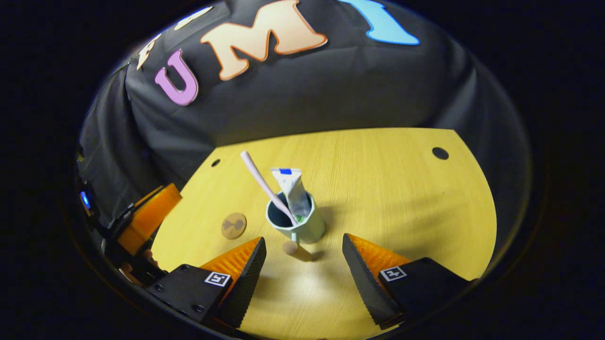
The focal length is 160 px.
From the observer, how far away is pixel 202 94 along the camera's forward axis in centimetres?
40.7

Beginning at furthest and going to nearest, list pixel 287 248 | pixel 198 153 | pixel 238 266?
pixel 198 153, pixel 287 248, pixel 238 266

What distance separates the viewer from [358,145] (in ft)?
1.357

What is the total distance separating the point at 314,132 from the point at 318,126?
0.036 metres

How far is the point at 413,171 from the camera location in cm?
28.6

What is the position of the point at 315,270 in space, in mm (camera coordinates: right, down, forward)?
(20, 185, 208)

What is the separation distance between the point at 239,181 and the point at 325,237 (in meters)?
0.319

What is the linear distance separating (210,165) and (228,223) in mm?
396

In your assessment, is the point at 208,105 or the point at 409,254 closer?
the point at 409,254

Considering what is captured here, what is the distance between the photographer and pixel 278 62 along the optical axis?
315 millimetres

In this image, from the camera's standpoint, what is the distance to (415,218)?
0.213m

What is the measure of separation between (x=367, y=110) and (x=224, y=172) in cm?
54.1

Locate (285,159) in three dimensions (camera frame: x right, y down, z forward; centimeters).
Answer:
(-5.4, -4.9, 45.4)

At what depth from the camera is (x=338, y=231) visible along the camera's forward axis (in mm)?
253

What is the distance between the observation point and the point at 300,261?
22.7 centimetres

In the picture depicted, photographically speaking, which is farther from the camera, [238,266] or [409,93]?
[409,93]

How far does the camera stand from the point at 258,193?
1.238 ft

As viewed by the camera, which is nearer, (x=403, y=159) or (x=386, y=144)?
(x=403, y=159)

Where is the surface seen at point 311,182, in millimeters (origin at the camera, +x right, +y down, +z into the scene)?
(19, 23, 361)

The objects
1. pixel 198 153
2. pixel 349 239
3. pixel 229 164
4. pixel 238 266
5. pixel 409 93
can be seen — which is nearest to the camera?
pixel 238 266

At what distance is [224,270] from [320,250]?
19.7cm

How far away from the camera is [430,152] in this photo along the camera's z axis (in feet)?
0.985

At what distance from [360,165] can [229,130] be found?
1.767 ft
